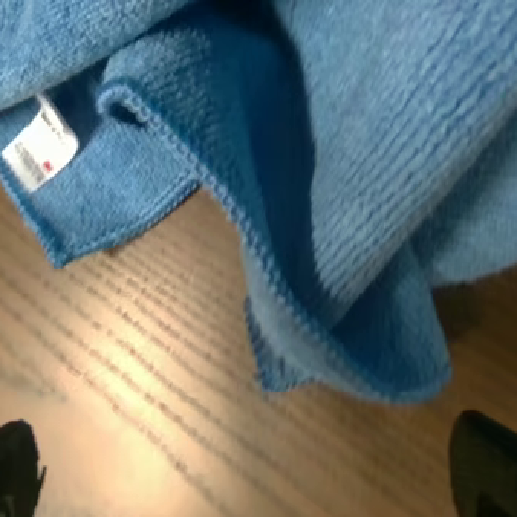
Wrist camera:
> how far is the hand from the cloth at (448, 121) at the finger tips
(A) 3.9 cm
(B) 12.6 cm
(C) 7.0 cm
(C)
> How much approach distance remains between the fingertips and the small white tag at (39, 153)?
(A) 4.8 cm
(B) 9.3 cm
(B)
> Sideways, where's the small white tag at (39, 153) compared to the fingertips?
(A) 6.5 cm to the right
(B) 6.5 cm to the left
(B)
